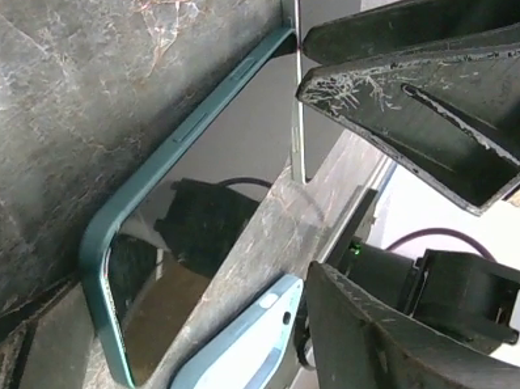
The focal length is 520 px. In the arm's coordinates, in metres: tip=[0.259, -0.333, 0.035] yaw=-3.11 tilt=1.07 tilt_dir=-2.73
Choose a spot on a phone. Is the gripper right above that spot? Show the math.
Phone: pixel (172, 224)
Where the gripper would land: (148, 258)
Gap right in the image: about 0.015 m
Gap up in the image: about 0.004 m
Image right, in the arm's axes = (cos(yaw), sin(yaw)) = (cos(-3.11), sin(-3.11)) = (-1.000, -0.032)
Image up, in the arm's axes = (-sin(yaw), cos(yaw)) = (0.032, -1.000)
Move = gap right * image right + gap up * image up = 0.015 * (-1.000, -0.032) + 0.004 * (0.032, -1.000) = (-0.015, -0.004) m
New position = tip + move = (0.259, -0.333) + (-0.015, -0.004) = (0.244, -0.337) m
Distance to move = sqrt((-0.015)^2 + (-0.004)^2) = 0.016 m
Lined up (within 0.02 m)? 0.016 < 0.02, so yes
